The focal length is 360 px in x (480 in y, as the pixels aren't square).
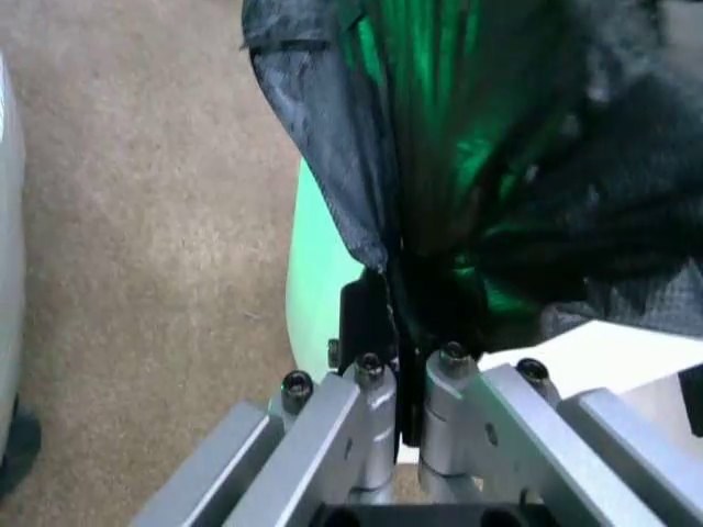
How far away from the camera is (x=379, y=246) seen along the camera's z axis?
0.123 meters

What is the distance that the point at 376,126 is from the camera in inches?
4.65

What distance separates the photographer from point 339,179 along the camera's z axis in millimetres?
120

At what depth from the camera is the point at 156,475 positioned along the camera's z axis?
29.6 cm

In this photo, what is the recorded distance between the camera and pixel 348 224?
4.78 inches

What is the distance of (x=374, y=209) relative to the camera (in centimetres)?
12.1

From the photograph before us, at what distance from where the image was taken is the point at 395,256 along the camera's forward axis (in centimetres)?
12.5

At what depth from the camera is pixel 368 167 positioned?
12.0 centimetres

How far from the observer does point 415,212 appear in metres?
0.119
